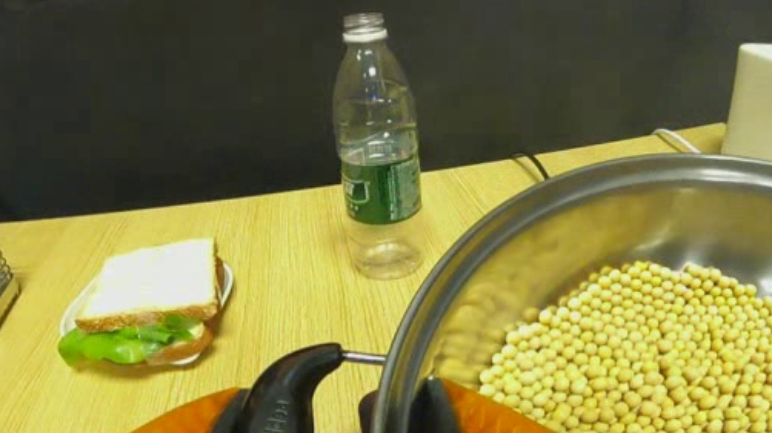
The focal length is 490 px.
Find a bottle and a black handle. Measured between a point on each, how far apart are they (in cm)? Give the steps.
Bottle: pixel (374, 112), depth ≈ 32.1 cm
Black handle: pixel (279, 424), depth ≈ 10.7 cm
Difference across the image ≈ 11.6 cm
Depth difference = 32.1 − 10.7 = 21.4 cm
Straight-line distance = √(difference across the image² + depth difference²) = √(11.6² + 21.4²) = 24.3 cm
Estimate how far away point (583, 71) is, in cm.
57.0
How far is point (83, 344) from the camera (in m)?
0.282
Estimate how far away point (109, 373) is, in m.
0.286
